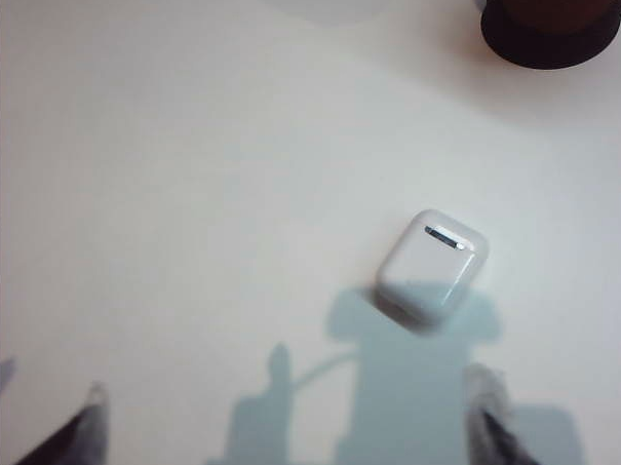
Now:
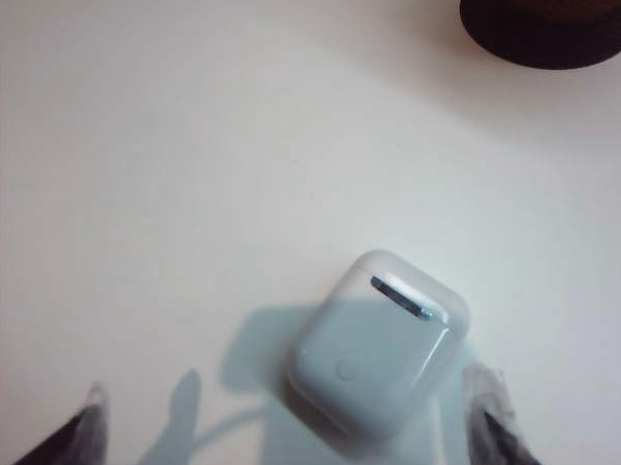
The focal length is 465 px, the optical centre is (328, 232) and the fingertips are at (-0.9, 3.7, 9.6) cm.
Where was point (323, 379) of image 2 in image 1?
[399, 287]
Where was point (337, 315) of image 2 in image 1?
[405, 251]
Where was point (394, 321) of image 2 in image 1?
[440, 252]
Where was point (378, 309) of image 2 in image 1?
[430, 245]
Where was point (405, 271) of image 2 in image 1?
[446, 222]
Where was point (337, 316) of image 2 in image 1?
[405, 251]
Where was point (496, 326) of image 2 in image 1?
[507, 252]
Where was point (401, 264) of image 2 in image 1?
[444, 217]
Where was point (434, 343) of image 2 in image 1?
[466, 263]
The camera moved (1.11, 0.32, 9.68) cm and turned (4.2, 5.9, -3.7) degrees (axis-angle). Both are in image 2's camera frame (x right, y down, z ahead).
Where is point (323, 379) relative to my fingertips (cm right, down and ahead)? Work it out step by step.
In image 1: (399, 287)
Lens distortion: small
With the camera's turn undone = (399, 287) rotated by (-4.2, -5.9, 3.7) degrees = (346, 324)
Disparity in y = 324 − 379 = -55 px
Pixels from centre = 324 − 232 = 92 px
Depth = (focal length × move down − pixels from centre × move ahead) / disparity = (465 × 0.32 − 92 × 9.68) / (-55) = (148.8 − 890.56) / (-55) = -741.76 / (-55) = 13.5 cm
Right of the camera = (x − centre x) × depth / focal length = (323 − 328) × 13.5 / 465 = -0.1 cm
Down from the camera = (y − centre y) × depth / focal length = (379 − 232) × 13.5 / 465 = 4.3 cm
Offset = (right, down, depth) − fingertips = (-0.1, 4.3, 13.5) − (-0.9, 3.7, 9.6) = (0.8, 0.6, 3.9) cm
If I closed now, would that point be between the fingertips? no
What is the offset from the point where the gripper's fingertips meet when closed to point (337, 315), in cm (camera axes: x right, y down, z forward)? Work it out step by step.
In image 1: (405, 251)
Lens distortion: small
With the camera's turn undone = (405, 251) rotated by (-4.2, -5.9, 3.7) degrees = (354, 288)
Disparity in y = 288 − 315 = -27 px
Pixels from centre = 288 − 232 = 56 px
Depth = (focal length × move down − pixels from centre × move ahead) / disparity = (465 × 0.32 − 56 × 9.68) / (-27) = (148.8 − 542.08) / (-27) = -393.28 / (-27) = 14.6 cm
Right of the camera = (x − centre x) × depth / focal length = (337 − 328) × 14.6 / 465 = 0.3 cm
Down from the camera = (y − centre y) × depth / focal length = (315 − 232) × 14.6 / 465 = 2.6 cm
Offset = (right, down, depth) − fingertips = (0.3, 2.6, 14.6) − (-0.9, 3.7, 9.6) = (1.2, -1.1, 5.0) cm
If I closed now, would that point be between the fingertips? no
